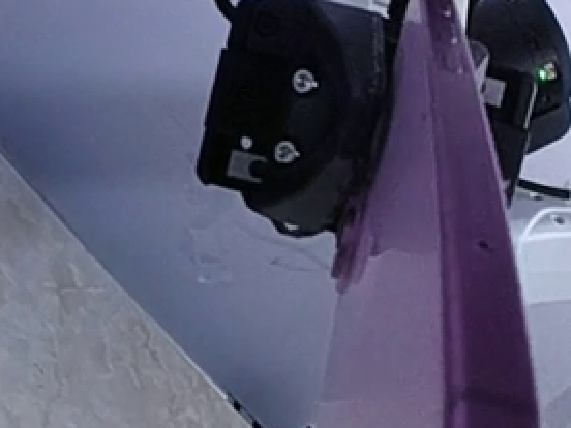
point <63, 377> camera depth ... 475 millimeters
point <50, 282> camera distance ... 532 millimeters
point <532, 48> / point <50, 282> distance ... 390 millimeters
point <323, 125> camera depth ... 210 millimeters
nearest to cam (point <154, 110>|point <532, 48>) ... Point <532, 48>
